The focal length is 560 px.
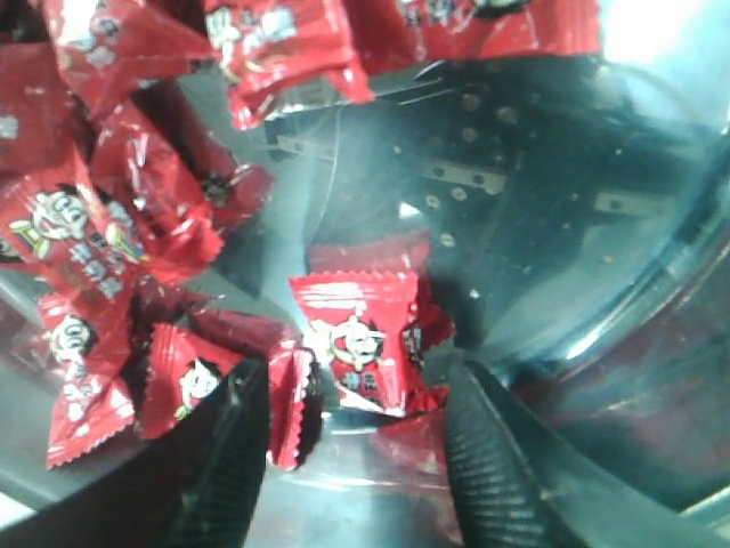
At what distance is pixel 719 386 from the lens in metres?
0.10

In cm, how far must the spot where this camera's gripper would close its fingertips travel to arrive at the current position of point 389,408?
1.2

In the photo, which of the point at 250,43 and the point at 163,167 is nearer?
the point at 250,43

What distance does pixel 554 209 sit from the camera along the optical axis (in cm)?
11.3

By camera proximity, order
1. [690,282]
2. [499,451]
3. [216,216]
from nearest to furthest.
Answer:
[499,451] → [690,282] → [216,216]

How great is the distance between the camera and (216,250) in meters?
0.12

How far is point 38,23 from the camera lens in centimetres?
11.6

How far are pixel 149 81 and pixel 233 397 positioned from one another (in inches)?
2.45

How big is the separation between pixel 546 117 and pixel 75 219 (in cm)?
9.9

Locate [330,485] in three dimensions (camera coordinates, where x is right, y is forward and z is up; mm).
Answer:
(-9, 147, -61)

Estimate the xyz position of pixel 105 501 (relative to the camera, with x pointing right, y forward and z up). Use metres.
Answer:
(-0.030, 0.067, -0.029)

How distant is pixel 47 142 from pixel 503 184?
0.293ft

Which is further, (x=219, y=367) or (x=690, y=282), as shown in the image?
(x=219, y=367)

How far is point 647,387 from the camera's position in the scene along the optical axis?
4.24 inches

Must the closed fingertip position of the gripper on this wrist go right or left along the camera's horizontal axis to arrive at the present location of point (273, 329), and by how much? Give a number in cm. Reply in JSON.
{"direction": "left", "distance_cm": 2.3}

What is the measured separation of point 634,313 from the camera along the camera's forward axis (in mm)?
114

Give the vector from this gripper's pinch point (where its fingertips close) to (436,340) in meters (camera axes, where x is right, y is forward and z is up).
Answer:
(0.018, 0.011, 0.011)

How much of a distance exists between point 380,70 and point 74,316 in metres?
0.10

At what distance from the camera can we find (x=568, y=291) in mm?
120

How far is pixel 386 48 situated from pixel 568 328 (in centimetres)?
7.2

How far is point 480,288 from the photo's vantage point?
0.12m

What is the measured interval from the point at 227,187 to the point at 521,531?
0.301ft

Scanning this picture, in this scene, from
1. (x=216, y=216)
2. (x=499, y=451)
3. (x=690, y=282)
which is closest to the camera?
(x=499, y=451)

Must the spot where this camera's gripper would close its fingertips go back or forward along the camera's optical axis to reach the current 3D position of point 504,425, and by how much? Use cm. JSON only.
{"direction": "back", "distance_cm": 3.1}

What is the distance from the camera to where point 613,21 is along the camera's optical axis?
0.315 ft

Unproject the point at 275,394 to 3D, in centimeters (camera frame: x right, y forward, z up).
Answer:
(-2.2, 14.3, -3.7)

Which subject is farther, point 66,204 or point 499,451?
point 66,204
